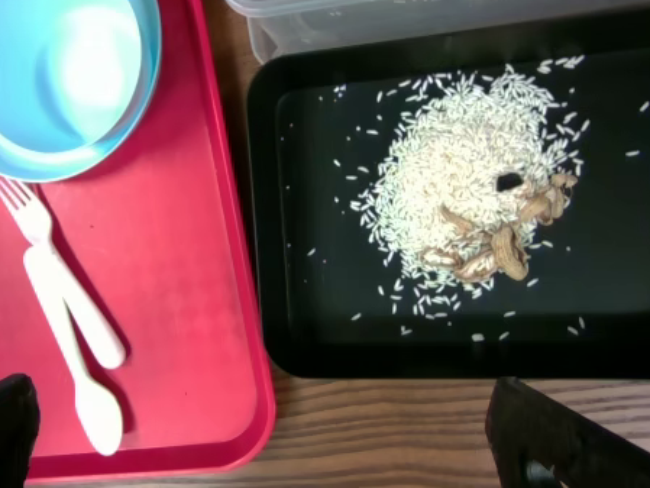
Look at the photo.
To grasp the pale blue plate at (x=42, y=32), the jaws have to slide left.
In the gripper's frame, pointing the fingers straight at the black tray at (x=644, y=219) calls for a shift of 21.5 cm to the right and 3.4 cm down.
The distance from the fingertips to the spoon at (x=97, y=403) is 28.1 cm.
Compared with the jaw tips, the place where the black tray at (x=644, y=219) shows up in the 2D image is higher.
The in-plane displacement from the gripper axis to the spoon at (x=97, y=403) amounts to 11.8 cm to the left and 18.2 cm down.
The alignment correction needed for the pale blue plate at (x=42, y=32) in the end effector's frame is 15.8 cm to the left and 5.9 cm up.
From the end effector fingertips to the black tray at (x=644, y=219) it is 27.6 cm.
